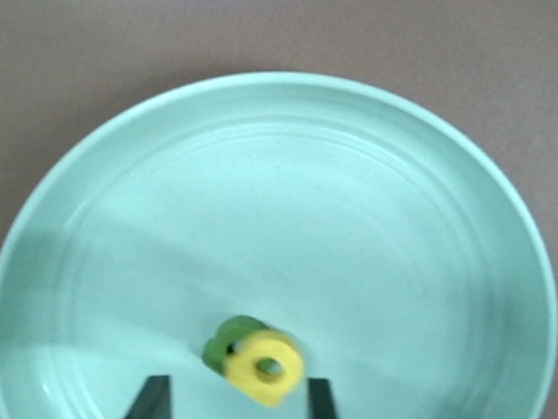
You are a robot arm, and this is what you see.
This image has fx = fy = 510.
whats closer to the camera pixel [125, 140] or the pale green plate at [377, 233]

Pixel [125, 140].

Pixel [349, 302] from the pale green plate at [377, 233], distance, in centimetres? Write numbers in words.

Three centimetres.

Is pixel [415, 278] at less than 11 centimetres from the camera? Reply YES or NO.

NO.

